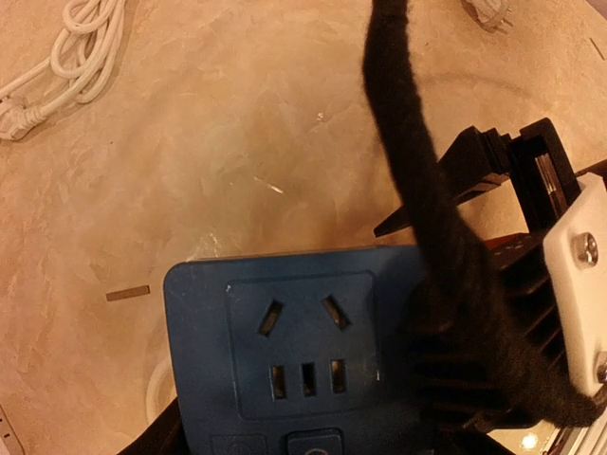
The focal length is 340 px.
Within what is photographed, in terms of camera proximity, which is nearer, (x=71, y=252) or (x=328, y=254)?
(x=328, y=254)

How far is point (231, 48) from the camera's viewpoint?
0.20m

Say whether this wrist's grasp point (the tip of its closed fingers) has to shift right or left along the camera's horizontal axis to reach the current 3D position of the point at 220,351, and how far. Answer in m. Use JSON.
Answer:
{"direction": "left", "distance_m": 0.018}

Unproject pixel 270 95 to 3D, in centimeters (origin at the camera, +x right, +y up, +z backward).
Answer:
(-2.1, 8.4, -20.1)

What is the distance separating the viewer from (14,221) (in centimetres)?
17.8

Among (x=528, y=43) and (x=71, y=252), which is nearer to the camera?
(x=71, y=252)

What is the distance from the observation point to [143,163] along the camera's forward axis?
190 millimetres

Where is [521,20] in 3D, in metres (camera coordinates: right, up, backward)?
(0.210, 0.201, -0.233)

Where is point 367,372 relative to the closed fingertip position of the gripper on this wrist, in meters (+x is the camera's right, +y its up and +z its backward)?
(0.012, 0.020, 0.028)

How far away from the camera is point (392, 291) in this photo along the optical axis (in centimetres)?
6.9

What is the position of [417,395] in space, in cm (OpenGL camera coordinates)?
(2.6, -3.9, -6.8)

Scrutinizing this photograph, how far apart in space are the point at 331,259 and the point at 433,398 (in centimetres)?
4.0

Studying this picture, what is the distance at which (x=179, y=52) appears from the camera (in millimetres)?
202

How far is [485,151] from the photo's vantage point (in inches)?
4.57

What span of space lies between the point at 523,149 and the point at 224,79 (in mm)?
179

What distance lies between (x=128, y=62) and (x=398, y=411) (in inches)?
10.11

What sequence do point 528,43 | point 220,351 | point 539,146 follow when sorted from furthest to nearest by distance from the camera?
point 528,43
point 539,146
point 220,351

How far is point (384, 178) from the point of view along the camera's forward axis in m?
0.20

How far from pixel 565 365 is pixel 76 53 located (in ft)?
0.98

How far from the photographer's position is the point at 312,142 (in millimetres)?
199

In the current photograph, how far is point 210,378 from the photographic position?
0.203 feet

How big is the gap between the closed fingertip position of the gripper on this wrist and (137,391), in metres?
0.14

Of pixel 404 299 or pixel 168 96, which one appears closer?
pixel 404 299

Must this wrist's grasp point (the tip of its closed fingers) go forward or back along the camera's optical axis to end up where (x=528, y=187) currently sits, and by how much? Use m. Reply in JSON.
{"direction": "forward", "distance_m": 0.018}

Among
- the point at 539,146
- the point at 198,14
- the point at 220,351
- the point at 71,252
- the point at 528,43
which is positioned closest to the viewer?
the point at 220,351

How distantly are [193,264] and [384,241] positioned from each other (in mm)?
147

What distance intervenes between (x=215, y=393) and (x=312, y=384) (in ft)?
0.07
